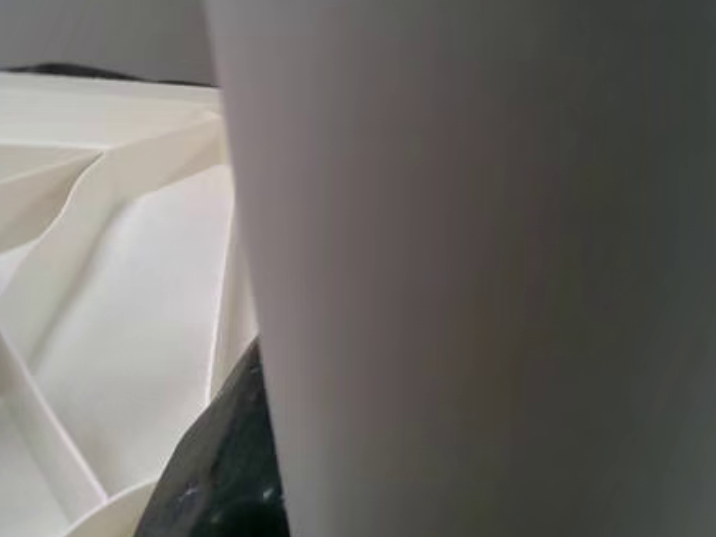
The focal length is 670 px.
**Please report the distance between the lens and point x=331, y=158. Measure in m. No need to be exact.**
0.05

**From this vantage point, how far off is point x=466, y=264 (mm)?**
49

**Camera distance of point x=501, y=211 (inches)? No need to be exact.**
2

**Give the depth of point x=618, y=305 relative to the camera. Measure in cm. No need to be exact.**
5

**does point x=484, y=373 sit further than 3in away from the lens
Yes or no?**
no

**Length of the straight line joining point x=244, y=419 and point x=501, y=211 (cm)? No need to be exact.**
3

